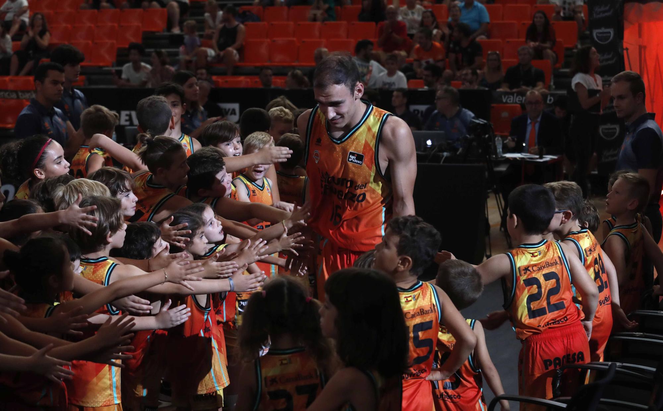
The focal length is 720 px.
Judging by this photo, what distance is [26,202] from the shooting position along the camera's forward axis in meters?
3.85

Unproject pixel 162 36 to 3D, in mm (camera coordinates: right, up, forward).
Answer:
(-3902, 3914, 16609)

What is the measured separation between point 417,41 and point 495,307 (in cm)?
805

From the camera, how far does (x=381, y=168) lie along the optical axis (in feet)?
12.3

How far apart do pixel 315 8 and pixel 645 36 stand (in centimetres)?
980

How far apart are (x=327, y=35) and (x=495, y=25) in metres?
3.47

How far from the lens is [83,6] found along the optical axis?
17.9 m

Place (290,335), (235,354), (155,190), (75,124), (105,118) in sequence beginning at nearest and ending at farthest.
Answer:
1. (290,335)
2. (235,354)
3. (155,190)
4. (105,118)
5. (75,124)

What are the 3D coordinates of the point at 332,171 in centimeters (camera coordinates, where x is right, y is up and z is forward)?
(1, 18, 382)

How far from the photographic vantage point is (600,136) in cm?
830

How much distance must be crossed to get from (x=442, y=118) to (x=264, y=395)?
7.58m

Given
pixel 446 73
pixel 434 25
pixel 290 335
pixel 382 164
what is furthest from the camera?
pixel 434 25

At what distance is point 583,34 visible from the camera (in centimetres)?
1396

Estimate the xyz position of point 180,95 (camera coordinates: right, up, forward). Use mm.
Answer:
(-1281, 931, 6098)

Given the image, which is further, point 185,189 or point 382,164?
point 185,189

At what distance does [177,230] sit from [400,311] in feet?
5.49

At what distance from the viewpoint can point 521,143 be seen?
31.4 feet

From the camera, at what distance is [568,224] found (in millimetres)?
4074

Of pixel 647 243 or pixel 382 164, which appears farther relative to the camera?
pixel 647 243

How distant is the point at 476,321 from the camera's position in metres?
3.37

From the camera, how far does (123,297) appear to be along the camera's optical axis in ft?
10.6

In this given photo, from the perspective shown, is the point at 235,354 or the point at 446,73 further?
the point at 446,73

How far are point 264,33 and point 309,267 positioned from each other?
1176 centimetres
